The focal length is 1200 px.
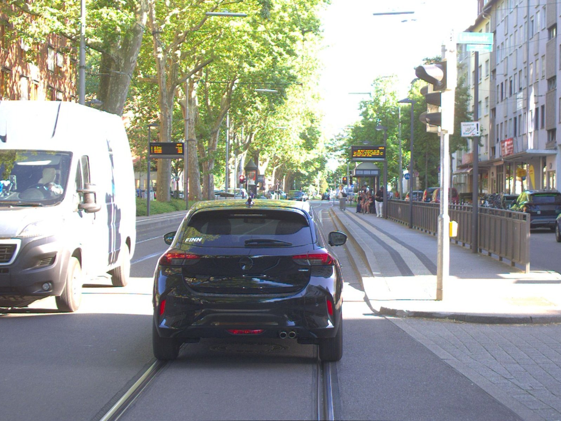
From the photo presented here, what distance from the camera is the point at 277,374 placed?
10115 mm

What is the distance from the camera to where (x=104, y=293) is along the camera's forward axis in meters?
17.4

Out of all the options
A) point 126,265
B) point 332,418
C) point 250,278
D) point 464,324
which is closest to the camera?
point 332,418

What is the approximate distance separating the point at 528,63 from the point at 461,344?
218ft

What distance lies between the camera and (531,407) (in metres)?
8.69

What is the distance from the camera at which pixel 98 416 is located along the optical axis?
26.5 ft

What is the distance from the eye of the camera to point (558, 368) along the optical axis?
10.6 metres

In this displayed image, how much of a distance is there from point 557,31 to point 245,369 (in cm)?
5914

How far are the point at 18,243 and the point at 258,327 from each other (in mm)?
5094

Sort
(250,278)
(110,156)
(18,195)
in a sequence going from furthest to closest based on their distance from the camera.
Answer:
(110,156) > (18,195) > (250,278)

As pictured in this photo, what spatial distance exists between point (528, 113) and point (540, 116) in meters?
4.47

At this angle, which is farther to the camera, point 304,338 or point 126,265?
point 126,265

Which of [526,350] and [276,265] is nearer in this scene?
[276,265]

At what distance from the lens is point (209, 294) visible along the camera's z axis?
10.0 metres

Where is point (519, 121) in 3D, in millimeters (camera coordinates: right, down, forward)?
(15899, -5889, 79632)

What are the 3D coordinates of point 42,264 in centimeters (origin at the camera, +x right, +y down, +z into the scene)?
(-280, 63, 1419)

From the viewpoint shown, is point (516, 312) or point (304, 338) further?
point (516, 312)

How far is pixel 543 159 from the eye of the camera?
234ft

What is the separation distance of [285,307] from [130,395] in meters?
1.57

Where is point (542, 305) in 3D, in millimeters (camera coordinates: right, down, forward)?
(3456, 1248, 15809)

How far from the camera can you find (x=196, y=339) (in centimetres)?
993

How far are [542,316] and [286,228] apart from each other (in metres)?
4.62

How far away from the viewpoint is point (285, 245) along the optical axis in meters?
10.1
